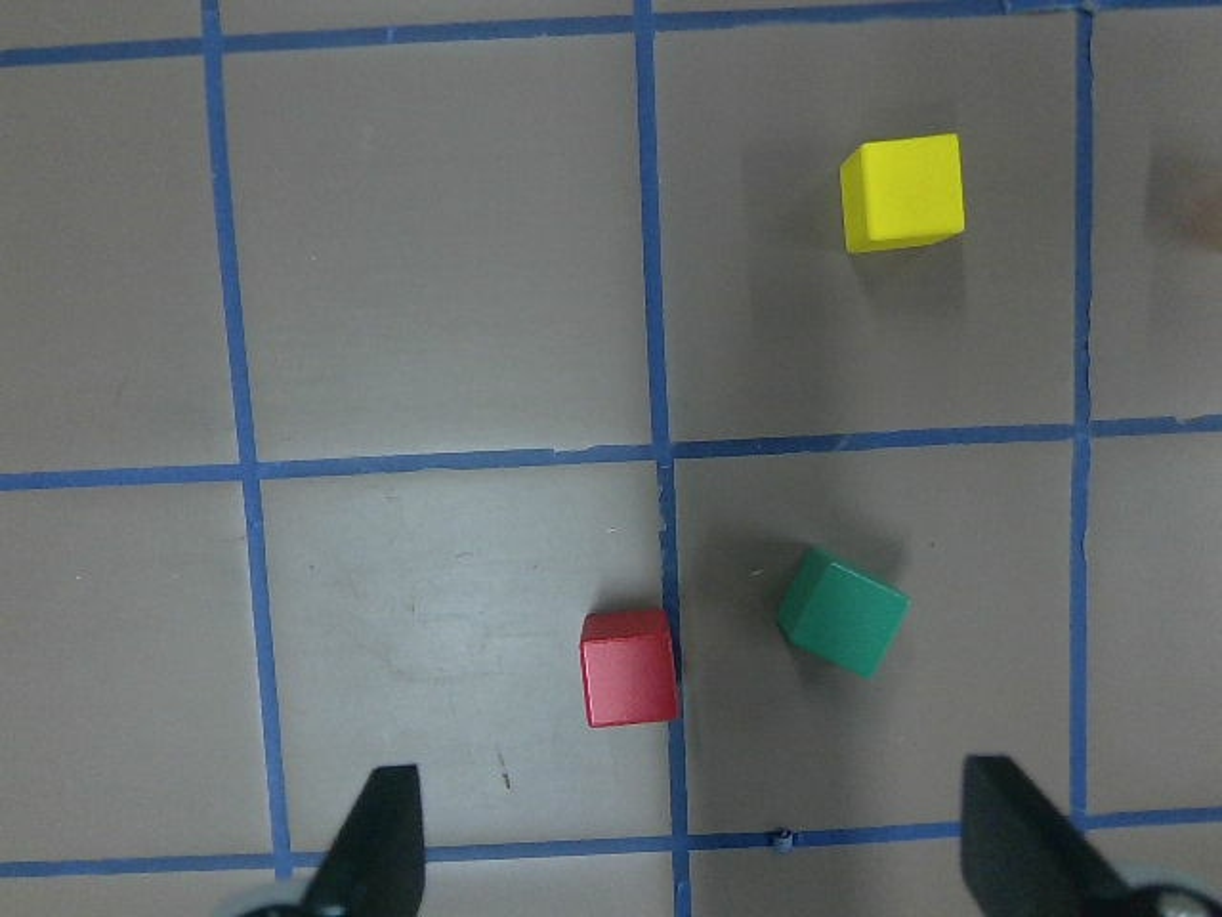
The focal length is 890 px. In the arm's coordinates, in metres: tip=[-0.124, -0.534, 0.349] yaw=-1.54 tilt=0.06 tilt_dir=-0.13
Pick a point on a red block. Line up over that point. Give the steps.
Red block: pixel (625, 644)
Spot straight below the gripper: (637, 526)
Gap right in the image ≈ -0.009 m
Gap up in the image ≈ -0.056 m
Image right, in the arm's axes = (cos(yaw), sin(yaw)) = (cos(-1.54), sin(-1.54)) = (0.031, -1.000)
Image up, in the arm's axes = (-sin(yaw), cos(yaw)) = (1.000, 0.031)
Move = gap right * image right + gap up * image up = -0.009 * (0.031, -1.000) + (-0.056) * (1.000, 0.031) = (-0.056, 0.007) m
New position = tip + move = (-0.124, -0.534) + (-0.056, 0.007) = (-0.180, -0.527) m
Length of the move = sqrt((-0.056)^2 + 0.007^2) = 0.056 m
Lined up already (within 0.02 m)? 0.056 >= 0.02, so no
